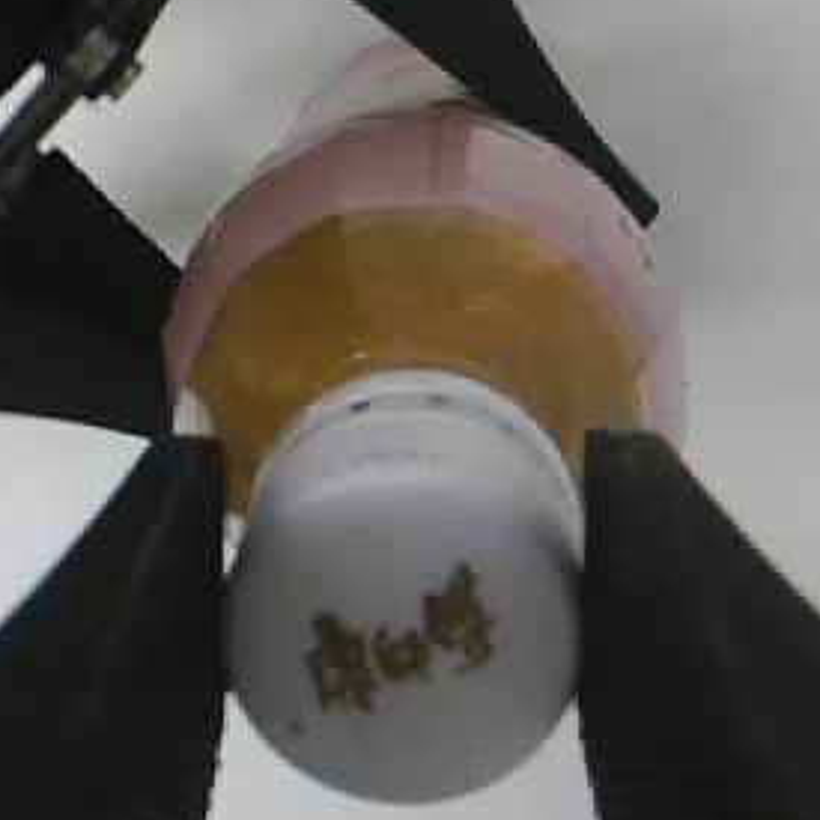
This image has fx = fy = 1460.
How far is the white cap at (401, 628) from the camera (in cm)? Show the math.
Physical size ≈ 3.4 cm
Edges: (398, 800), (408, 371)
Size in pixels = √((408 − 398)² + (800 − 371)²) = 429 px
Depth = focal length × physical size / size in pixels = 1460 × 3.4 / 429 = 11.6 cm
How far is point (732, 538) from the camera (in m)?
0.100
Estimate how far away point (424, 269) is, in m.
0.146
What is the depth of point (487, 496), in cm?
11.1
